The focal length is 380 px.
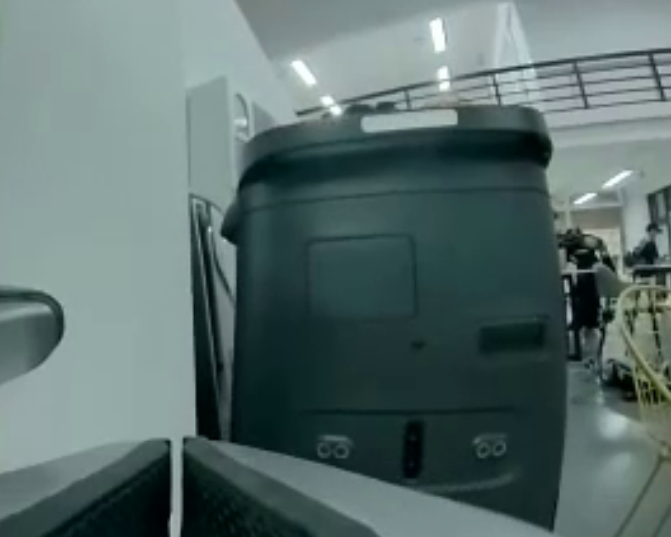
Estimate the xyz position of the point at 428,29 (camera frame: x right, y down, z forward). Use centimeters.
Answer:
(163.9, -355.5, 565.6)

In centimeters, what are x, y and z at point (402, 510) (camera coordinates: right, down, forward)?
(1.7, 4.9, 7.8)

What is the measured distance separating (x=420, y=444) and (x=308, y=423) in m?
0.166

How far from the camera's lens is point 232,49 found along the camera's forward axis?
243.4 centimetres

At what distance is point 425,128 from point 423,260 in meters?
0.179

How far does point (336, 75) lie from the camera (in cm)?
589.9

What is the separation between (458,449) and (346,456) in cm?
16.4

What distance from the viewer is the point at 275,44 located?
17.976 feet

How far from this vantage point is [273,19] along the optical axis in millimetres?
5011

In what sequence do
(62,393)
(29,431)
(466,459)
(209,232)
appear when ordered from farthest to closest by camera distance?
(209,232)
(466,459)
(62,393)
(29,431)

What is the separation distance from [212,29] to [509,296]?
2.503 metres

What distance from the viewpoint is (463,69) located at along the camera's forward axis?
590.6 centimetres

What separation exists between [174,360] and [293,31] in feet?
20.394

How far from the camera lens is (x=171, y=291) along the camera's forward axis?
0.366m

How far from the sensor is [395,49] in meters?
5.795

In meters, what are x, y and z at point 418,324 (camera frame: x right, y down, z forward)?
(0.117, 0.078, 0.573)

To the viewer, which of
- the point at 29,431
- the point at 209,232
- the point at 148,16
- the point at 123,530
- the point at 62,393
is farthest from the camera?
the point at 209,232

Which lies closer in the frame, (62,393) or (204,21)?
(62,393)

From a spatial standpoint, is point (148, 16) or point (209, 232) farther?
point (209, 232)

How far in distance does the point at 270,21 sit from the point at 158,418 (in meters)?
6.036

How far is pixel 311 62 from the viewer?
18.913 ft

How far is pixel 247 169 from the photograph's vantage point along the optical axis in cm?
57.1

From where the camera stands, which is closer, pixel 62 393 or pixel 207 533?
pixel 207 533
